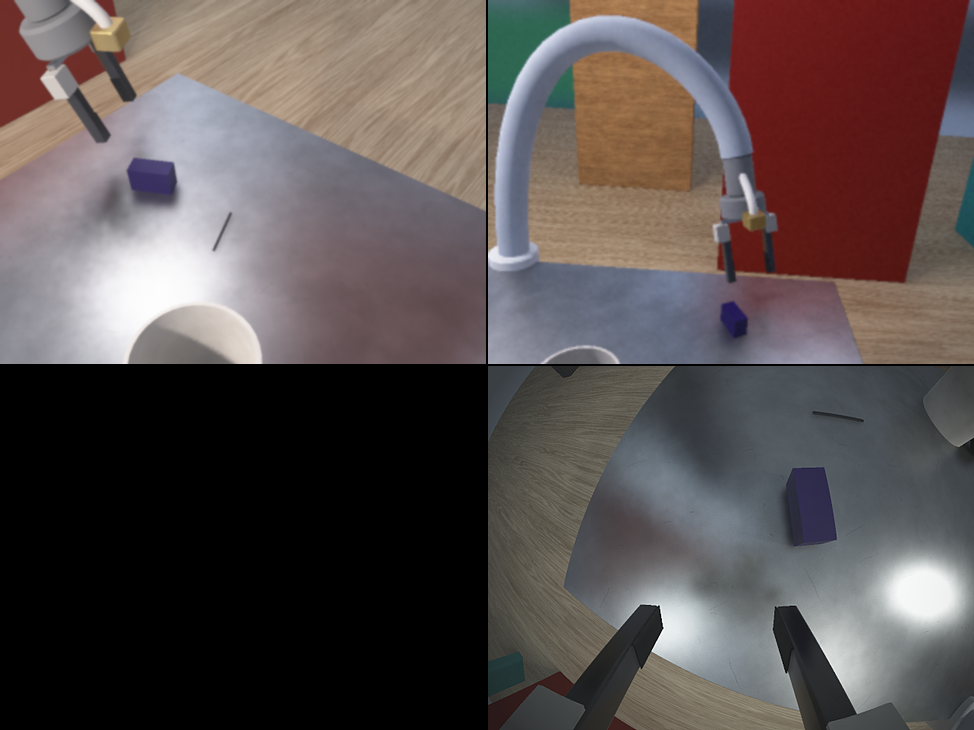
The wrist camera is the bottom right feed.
How big is the gap between the gripper tips and the block? approx 9.0 cm
How far would my fingertips travel in a straight line to get to the driver bit? roughly 20.7 cm
